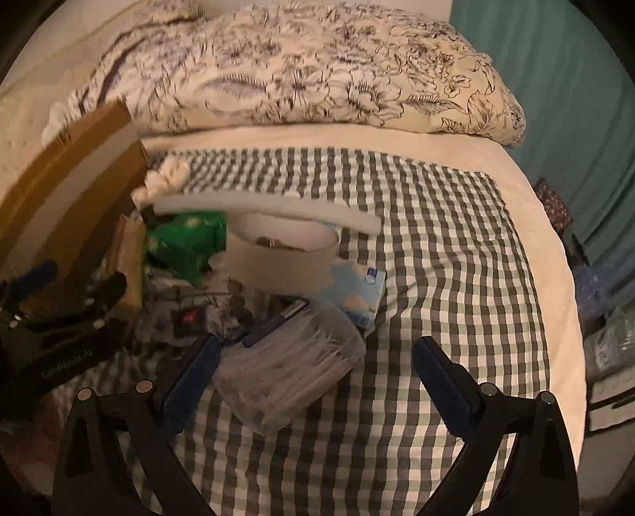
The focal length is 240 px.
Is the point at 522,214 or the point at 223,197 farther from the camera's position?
the point at 522,214

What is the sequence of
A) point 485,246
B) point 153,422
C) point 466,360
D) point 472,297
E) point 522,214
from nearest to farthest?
point 153,422 → point 466,360 → point 472,297 → point 485,246 → point 522,214

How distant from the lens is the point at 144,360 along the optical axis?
0.526 ft

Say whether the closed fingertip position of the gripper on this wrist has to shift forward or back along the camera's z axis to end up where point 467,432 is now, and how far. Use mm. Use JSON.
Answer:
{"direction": "back", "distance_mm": 76}

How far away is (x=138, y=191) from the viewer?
9.41 inches

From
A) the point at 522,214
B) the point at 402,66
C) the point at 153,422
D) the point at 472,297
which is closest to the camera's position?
the point at 153,422

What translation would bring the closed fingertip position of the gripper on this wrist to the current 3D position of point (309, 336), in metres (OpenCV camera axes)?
(-0.007, 0.014, 0.041)

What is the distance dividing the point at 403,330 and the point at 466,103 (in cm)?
44.5

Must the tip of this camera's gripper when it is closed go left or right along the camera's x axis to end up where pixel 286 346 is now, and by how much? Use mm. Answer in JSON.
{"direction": "left", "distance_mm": 23}

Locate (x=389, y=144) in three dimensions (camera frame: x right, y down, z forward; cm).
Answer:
(11.6, -19.7, 34.7)

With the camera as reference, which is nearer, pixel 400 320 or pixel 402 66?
pixel 400 320

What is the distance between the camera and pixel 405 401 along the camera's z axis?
15.9cm

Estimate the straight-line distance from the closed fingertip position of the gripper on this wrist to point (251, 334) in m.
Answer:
0.067

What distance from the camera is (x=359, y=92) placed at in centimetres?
32.6

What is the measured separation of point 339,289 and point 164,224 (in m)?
0.161

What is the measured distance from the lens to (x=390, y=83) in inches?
12.45

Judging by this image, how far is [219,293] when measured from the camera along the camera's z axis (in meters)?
0.190

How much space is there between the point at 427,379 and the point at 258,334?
0.404ft

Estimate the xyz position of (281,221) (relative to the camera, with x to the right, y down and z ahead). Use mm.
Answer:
(-30, -37, 201)

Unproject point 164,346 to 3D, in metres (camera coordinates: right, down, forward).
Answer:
(-0.127, 0.067, 0.169)

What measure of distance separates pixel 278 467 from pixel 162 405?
0.423ft

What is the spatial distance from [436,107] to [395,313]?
15.30 inches

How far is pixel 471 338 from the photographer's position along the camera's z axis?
7.14 inches

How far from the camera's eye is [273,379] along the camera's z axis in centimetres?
15.5

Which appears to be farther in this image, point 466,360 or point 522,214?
point 522,214

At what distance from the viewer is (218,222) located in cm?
19.0

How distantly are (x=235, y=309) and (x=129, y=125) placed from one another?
0.287 metres
